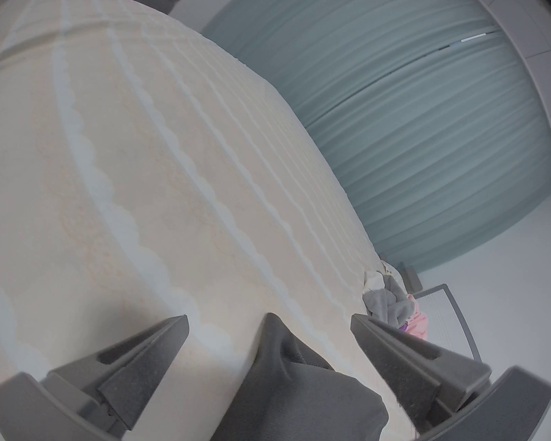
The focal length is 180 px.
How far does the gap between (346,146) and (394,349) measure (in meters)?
1.518

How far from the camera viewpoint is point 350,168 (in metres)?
1.374

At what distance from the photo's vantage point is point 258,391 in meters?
0.083

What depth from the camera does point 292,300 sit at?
16.7cm

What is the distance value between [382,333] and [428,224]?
1.765 meters

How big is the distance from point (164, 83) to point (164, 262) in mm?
213

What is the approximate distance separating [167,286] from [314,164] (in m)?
0.626

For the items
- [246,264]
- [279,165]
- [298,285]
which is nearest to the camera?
[246,264]

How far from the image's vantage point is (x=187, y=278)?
97 millimetres

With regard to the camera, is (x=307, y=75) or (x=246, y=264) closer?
(x=246, y=264)

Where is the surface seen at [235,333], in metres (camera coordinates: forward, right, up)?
(0.103, -0.026, -0.075)

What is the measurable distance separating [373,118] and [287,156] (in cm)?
124.9

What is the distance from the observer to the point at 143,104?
0.123m

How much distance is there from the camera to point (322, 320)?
0.642ft

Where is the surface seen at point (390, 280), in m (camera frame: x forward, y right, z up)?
(0.490, 0.368, -0.184)

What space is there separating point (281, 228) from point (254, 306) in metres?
0.109

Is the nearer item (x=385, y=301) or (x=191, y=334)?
(x=191, y=334)

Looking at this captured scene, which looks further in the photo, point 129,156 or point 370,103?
point 370,103

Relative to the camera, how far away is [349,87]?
3.777 feet

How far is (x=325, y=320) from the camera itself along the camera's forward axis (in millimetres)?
199

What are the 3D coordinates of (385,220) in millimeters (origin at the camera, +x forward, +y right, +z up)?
(1408, 953, 14)

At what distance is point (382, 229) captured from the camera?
1446mm

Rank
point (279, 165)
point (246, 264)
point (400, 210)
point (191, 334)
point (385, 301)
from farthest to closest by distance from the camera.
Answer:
1. point (400, 210)
2. point (385, 301)
3. point (279, 165)
4. point (246, 264)
5. point (191, 334)
